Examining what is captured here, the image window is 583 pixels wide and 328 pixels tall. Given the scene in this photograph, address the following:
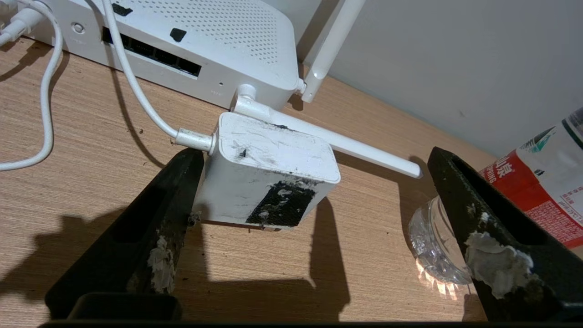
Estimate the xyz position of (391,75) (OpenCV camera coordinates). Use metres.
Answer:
(0.125, -0.116, 0.367)

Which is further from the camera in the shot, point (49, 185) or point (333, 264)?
point (333, 264)

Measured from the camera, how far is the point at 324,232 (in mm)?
193

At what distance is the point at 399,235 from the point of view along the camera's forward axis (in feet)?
0.736

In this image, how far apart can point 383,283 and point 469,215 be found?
122mm

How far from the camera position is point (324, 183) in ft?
0.384

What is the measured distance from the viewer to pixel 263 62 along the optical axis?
201 millimetres

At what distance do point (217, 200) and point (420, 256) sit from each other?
6.39 inches

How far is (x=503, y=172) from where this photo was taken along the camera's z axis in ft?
0.554

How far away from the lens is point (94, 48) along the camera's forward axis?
16.9 centimetres

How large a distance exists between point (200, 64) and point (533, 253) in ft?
0.588

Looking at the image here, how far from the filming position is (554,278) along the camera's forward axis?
6.2 cm

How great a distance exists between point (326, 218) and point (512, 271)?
13.5 centimetres

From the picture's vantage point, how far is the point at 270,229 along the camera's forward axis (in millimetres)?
175

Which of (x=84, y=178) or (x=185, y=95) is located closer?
(x=84, y=178)

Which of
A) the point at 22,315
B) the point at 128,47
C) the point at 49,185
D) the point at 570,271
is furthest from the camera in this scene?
the point at 128,47

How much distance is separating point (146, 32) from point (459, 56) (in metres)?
0.349

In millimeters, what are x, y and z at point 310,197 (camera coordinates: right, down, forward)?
(8, 12, 124)

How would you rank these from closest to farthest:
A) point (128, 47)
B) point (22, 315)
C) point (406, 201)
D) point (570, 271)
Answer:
point (570, 271) < point (22, 315) < point (128, 47) < point (406, 201)

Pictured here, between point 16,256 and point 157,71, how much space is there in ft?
0.396

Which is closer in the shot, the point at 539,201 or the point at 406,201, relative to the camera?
the point at 539,201

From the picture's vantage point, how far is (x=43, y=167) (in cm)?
13.7

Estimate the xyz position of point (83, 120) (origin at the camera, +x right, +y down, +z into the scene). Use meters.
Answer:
(-0.113, -0.026, 0.159)
